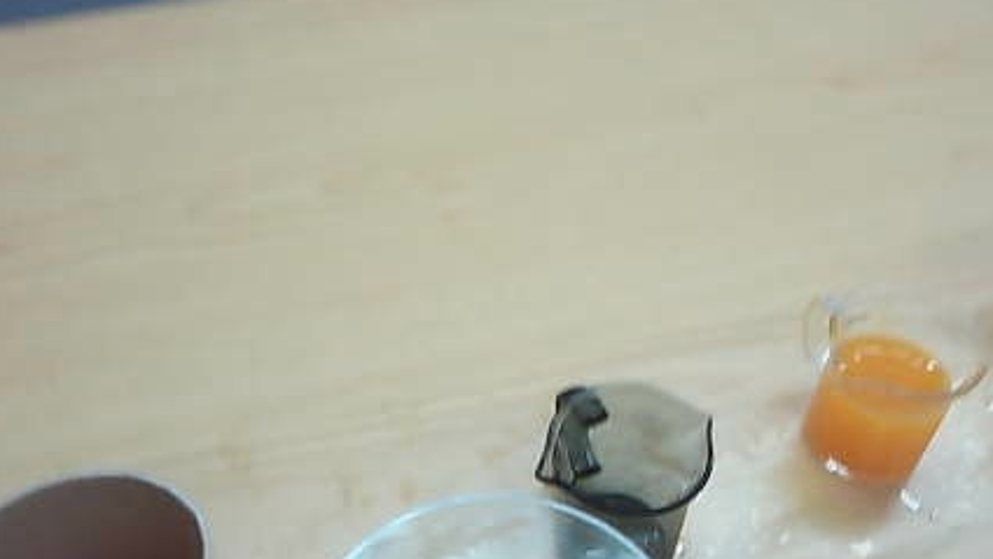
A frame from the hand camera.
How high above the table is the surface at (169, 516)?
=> 8.3 centimeters
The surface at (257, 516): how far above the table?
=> 0.0 centimeters
